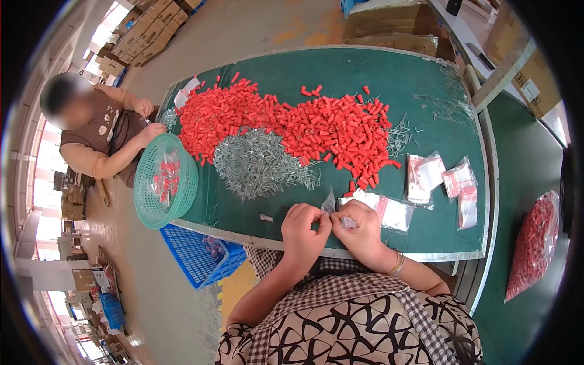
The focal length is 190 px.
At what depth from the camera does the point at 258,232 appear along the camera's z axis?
16.57 inches

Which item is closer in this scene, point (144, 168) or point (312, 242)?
point (312, 242)

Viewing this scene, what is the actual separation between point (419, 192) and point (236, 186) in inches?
16.61

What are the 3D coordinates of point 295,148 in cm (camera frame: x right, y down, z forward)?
(0.9, -9.2, 39.8)

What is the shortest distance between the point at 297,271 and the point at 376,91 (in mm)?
445

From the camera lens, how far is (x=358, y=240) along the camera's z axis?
0.28 meters

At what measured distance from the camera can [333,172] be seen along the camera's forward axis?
1.293 ft

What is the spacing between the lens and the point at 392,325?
0.15 metres

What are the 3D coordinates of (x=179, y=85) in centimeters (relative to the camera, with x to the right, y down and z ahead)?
(-48.9, -45.9, 60.8)

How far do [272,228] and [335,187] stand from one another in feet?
0.55

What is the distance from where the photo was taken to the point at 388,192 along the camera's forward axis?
35.4 cm

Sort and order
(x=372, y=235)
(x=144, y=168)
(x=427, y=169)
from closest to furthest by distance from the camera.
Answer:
1. (x=372, y=235)
2. (x=427, y=169)
3. (x=144, y=168)

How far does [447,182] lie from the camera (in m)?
0.30

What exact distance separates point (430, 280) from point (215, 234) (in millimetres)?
515

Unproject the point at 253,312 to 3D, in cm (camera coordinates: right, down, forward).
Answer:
(-7.1, 22.9, 29.3)

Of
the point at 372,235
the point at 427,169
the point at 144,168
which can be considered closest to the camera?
the point at 372,235

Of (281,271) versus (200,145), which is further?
(200,145)

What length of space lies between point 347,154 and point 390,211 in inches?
5.86

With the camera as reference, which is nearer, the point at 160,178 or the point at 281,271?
the point at 281,271

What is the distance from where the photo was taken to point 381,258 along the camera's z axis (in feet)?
0.93

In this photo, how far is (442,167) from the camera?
0.31 metres

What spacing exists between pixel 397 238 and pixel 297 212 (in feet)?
0.74

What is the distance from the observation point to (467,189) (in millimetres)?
278
